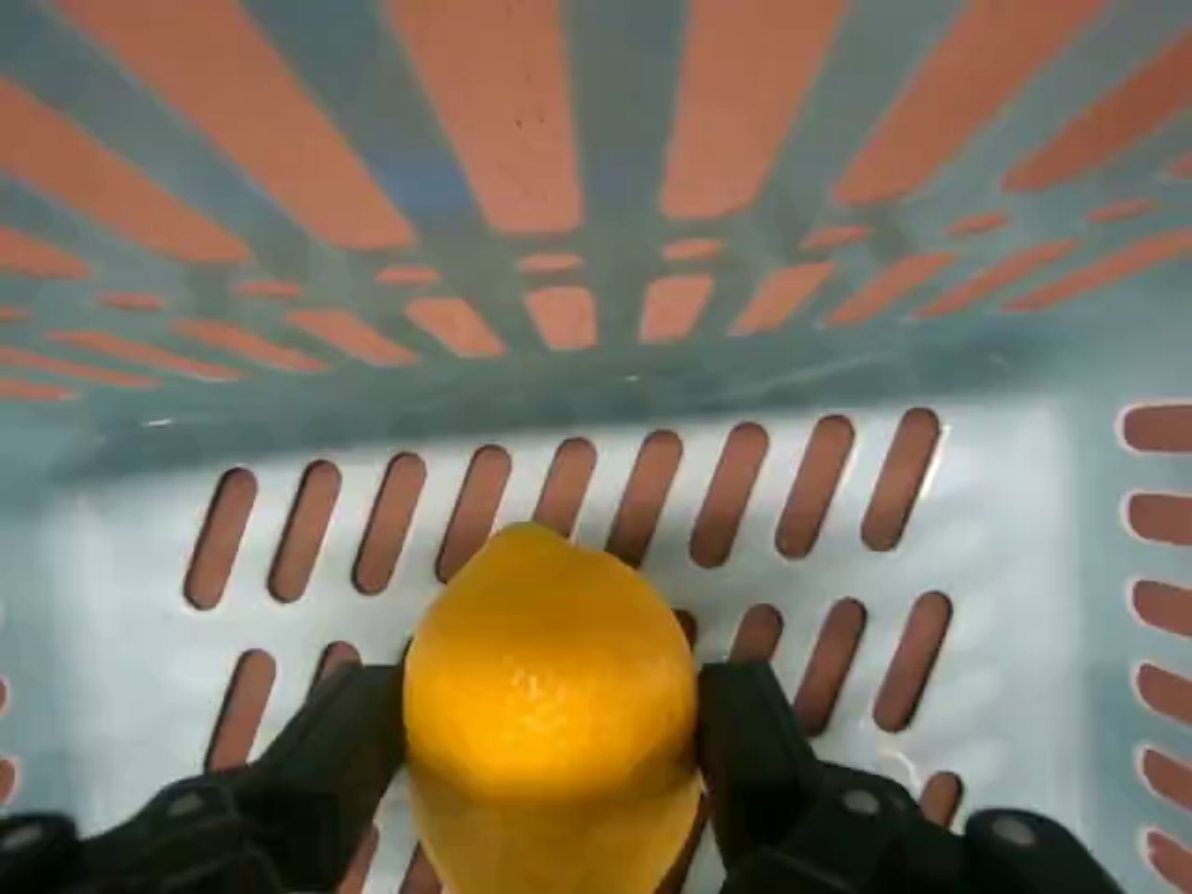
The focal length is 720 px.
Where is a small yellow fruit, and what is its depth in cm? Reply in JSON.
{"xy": [550, 697], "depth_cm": 11.3}
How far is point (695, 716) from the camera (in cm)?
12.6
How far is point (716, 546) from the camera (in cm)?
18.4
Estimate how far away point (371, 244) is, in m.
0.090
